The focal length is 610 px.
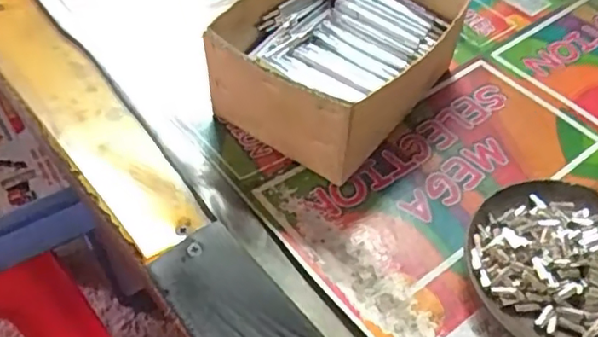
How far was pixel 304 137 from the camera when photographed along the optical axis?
0.369 metres

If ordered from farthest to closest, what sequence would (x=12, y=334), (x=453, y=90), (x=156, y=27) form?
(x=12, y=334)
(x=156, y=27)
(x=453, y=90)

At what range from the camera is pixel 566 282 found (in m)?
0.322

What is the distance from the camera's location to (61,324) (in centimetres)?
65.3

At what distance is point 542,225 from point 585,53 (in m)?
0.199

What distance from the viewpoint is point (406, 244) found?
357mm

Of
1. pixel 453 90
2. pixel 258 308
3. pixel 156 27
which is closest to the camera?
pixel 258 308

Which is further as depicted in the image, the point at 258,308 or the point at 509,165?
the point at 509,165

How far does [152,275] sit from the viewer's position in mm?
327

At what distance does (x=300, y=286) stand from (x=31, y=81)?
0.812ft

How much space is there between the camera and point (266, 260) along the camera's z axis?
0.347m

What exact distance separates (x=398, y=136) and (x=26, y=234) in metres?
0.303

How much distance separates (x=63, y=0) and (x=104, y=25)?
0.041 m

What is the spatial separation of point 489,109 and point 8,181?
442mm

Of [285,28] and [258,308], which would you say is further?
[285,28]

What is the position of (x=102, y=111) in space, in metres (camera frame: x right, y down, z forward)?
(-0.133, -0.039, 0.412)

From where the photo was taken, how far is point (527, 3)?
0.516 metres

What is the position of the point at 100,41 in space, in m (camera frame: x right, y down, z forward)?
(-0.189, -0.121, 0.580)

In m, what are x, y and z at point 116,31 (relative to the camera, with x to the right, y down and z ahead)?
(-0.172, -0.128, 0.570)

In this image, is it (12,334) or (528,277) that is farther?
(12,334)

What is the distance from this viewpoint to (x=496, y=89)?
0.445 m

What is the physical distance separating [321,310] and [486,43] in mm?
269

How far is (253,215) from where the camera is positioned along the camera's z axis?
0.366 meters
